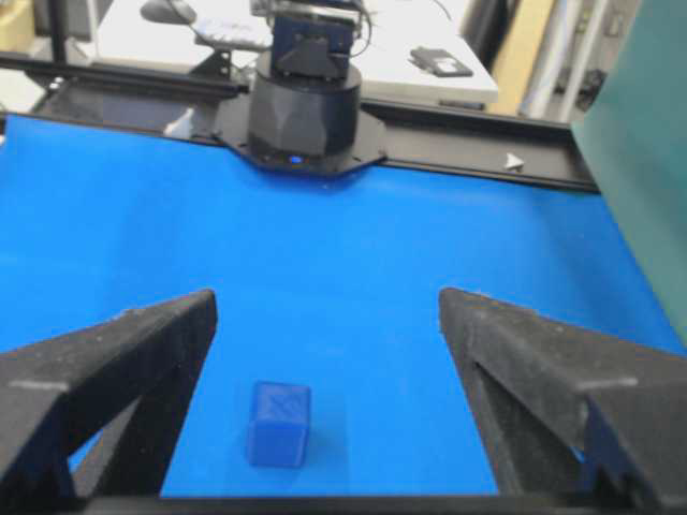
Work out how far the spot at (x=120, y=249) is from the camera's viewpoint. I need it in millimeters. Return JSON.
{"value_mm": 605}
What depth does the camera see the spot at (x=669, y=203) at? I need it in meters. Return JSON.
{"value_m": 0.698}
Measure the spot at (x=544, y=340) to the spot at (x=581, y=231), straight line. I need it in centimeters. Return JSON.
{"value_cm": 69.1}
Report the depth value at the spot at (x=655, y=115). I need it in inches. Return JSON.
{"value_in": 29.8}
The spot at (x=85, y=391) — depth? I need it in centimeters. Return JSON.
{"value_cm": 9.1}
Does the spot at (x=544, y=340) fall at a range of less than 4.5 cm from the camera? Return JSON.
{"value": false}
